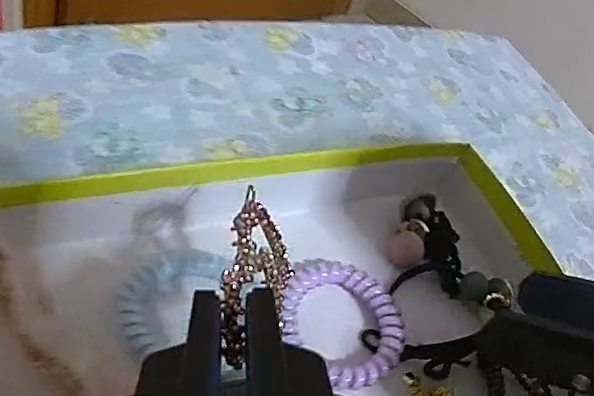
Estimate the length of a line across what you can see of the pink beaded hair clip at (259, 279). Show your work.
Real size ≈ 1.8 cm
Endpoints: (222, 273), (286, 285)
Apparent size = √((286 - 222)² + (285 - 273)²) = 65 px
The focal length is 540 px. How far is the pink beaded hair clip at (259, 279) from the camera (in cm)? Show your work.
Depth = focal length · real size / apparent size = 540 · 1.8 / 65 = 15.0 cm
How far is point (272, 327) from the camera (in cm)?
10.3
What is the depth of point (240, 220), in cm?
16.1
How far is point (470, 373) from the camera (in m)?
0.191
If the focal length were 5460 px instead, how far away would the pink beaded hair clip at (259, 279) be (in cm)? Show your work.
Depth = focal length · real size / apparent size = 5460 · 1.8 / 65 = 151.2 cm
